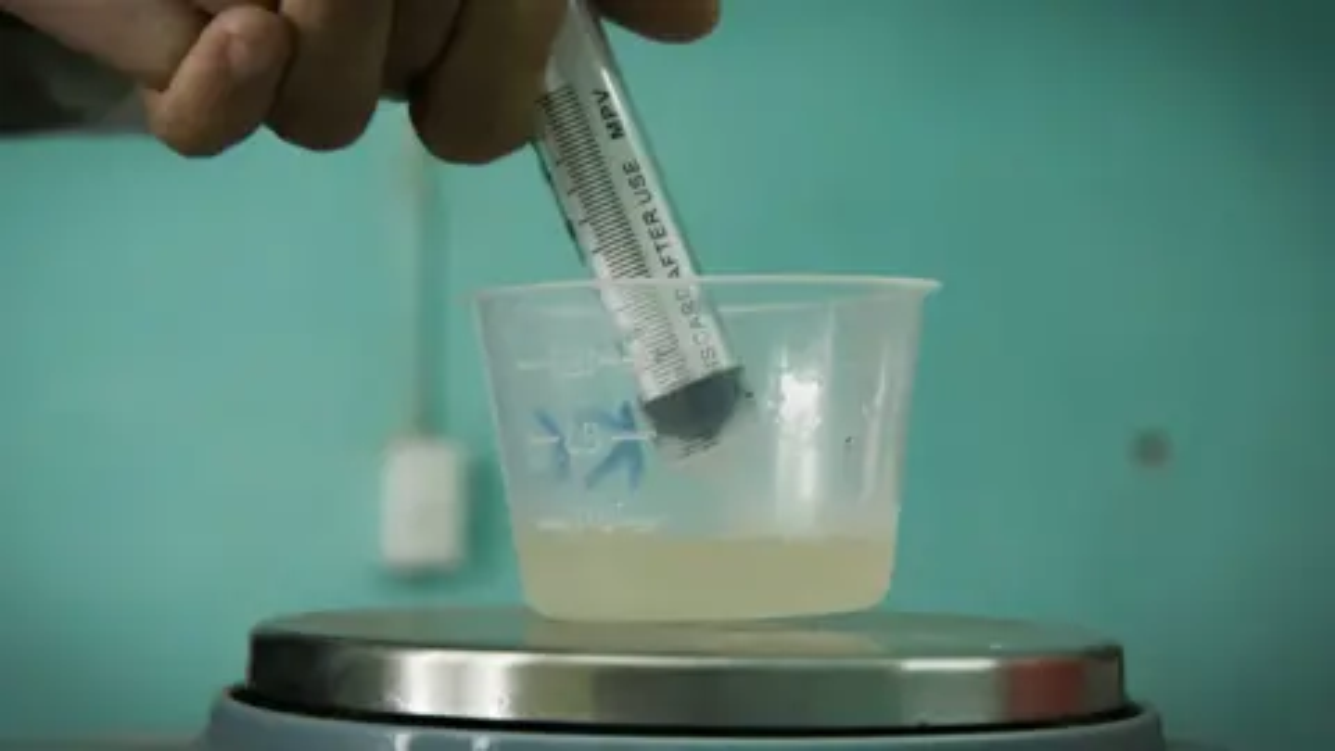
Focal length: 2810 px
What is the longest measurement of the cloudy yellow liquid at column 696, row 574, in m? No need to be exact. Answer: Maybe 0.06 meters.
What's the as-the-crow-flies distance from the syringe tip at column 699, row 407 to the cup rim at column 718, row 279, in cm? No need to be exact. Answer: 2 centimeters
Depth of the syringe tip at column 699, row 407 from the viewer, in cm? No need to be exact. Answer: The camera is 42 centimeters from the syringe tip at column 699, row 407.
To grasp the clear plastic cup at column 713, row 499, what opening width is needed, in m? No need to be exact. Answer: Looks like 0.06 meters.
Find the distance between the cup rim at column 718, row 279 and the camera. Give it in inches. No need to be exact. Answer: Depth: 16 inches.
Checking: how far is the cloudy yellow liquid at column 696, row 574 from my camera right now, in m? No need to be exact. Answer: Somewhere near 0.42 meters.
